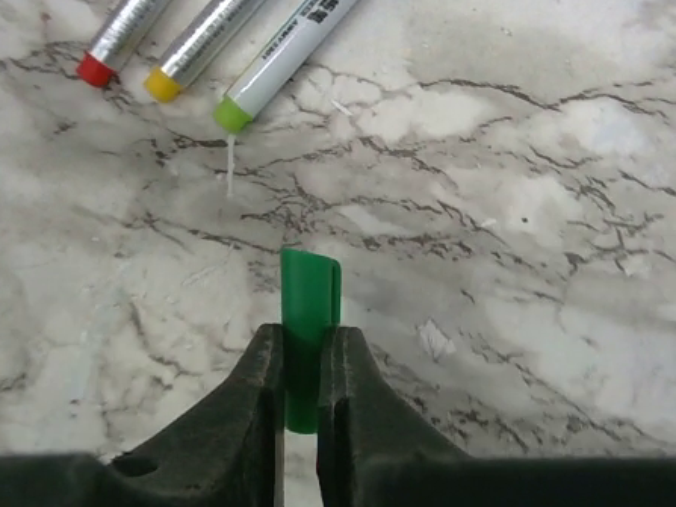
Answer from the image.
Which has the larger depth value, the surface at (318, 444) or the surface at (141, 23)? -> The surface at (141, 23) is deeper.
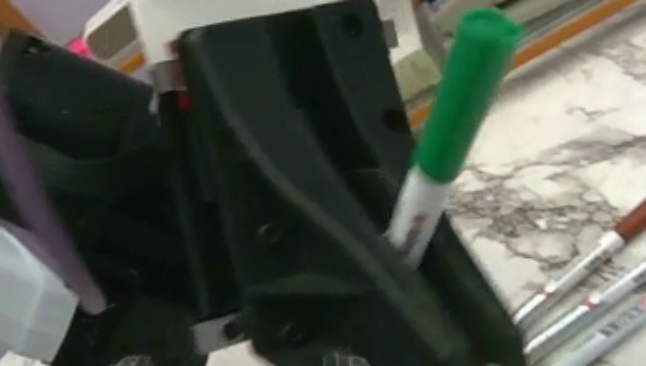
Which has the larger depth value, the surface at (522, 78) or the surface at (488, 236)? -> The surface at (522, 78) is deeper.
